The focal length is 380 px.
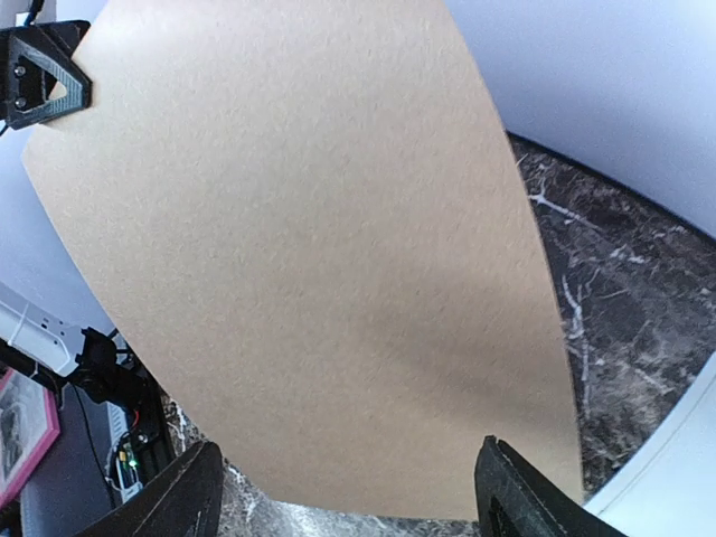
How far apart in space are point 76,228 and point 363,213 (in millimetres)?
215

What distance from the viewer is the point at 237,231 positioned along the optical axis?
0.174 m

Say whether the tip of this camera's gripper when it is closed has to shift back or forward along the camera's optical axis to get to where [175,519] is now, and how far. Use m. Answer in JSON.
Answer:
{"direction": "back", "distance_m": 0.028}

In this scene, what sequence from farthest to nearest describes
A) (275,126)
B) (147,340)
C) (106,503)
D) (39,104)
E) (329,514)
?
1. (106,503)
2. (329,514)
3. (147,340)
4. (39,104)
5. (275,126)

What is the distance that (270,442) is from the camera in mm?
276

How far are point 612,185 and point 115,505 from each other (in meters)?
0.863

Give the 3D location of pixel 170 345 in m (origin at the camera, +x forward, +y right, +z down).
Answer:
(0.251, -0.127, 0.054)

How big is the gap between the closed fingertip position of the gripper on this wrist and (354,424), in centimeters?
13.6

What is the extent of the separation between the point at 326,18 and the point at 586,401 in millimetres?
378

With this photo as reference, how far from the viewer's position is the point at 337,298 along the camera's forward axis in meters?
0.174

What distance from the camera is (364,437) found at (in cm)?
22.7

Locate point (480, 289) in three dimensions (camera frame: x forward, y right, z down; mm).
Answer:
(147, 53, 8)

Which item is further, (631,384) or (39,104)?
(631,384)

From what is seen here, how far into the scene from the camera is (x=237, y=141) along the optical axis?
0.150 meters

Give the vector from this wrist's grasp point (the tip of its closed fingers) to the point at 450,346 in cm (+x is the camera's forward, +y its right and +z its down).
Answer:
(7.2, 4.6, -1.7)

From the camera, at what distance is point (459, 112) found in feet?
0.383

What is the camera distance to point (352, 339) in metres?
0.184

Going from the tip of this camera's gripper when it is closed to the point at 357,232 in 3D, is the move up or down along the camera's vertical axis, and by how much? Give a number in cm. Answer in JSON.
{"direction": "up", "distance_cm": 6.7}

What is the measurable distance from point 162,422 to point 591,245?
0.638m

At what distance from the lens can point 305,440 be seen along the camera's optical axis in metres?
0.253

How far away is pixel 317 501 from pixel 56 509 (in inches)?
22.55

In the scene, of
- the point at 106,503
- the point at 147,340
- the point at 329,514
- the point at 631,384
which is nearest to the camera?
the point at 147,340

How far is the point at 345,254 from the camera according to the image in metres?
0.160

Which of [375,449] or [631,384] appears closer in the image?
[375,449]

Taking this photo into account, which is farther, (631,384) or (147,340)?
(631,384)

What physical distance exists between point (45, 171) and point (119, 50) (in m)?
0.131

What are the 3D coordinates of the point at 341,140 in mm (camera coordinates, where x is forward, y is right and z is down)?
(136, -2, -47)
